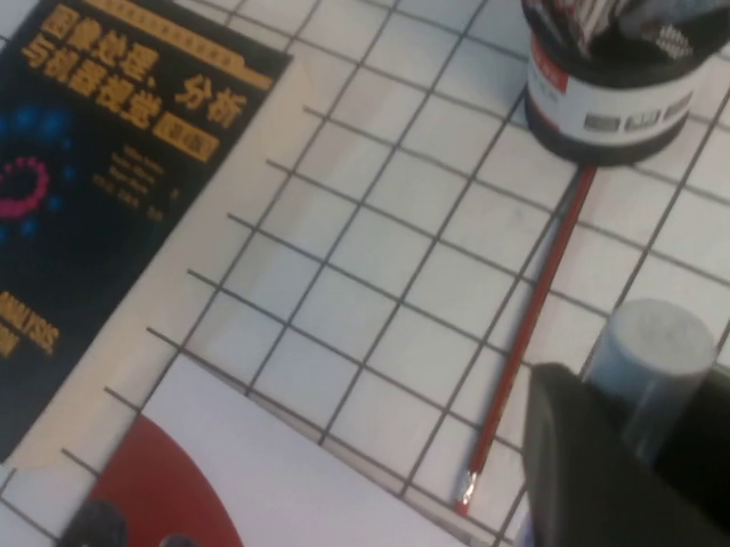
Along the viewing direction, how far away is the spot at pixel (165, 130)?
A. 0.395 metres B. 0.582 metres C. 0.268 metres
A
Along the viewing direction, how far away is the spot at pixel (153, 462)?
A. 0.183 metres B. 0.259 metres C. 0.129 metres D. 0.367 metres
D
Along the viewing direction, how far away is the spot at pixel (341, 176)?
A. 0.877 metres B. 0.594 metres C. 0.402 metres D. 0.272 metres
C
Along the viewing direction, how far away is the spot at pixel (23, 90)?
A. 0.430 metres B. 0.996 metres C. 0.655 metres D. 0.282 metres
A
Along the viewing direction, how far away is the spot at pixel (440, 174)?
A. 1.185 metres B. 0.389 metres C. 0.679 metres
B
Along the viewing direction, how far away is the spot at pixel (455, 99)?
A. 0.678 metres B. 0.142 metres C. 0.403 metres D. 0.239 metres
C
